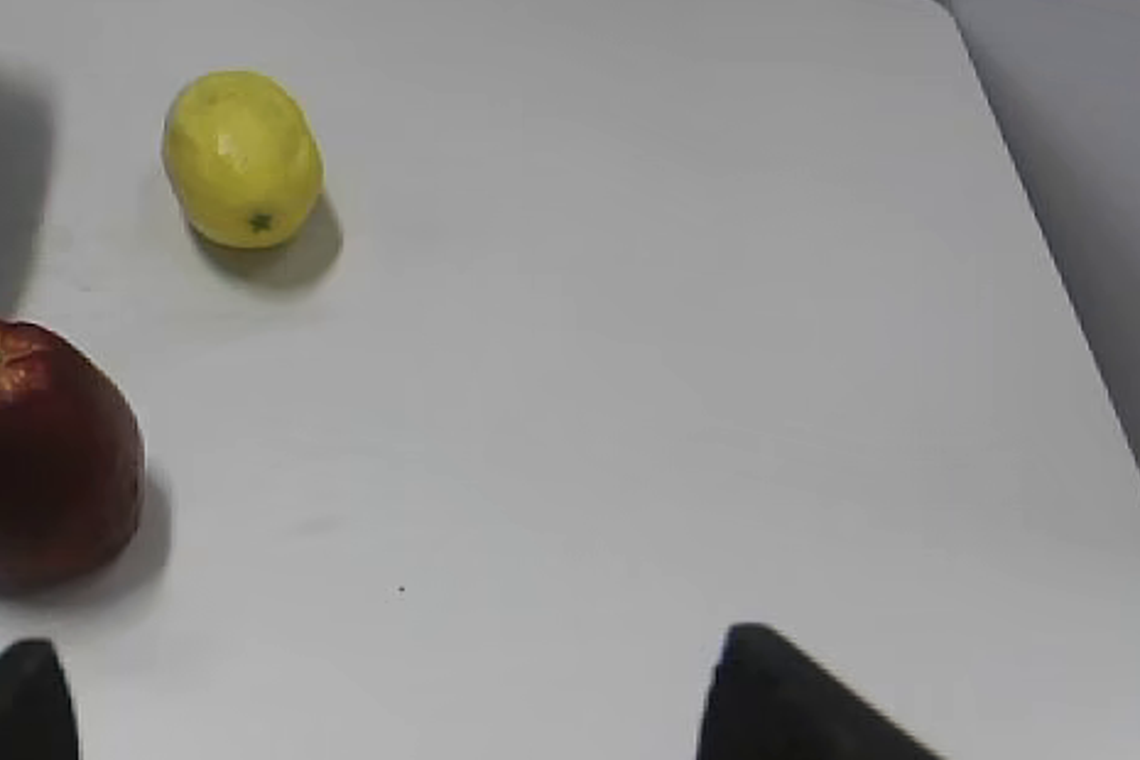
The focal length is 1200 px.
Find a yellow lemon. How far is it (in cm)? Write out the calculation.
Position in the image: (246, 158)
Edge pixels: (211, 75), (275, 247)
Size in pixels = sqrt((275 - 211)^2 + (247 - 75)^2) = 184 px
Real size: about 6.8 cm
Depth = focal length * real size / size in pixels = 1200 * 6.8 / 184 = 44.3 cm
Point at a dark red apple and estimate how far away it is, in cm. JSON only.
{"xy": [18, 452], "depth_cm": 34.0}
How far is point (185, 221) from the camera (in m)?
0.50
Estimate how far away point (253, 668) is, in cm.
37.2
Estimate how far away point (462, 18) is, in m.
0.60
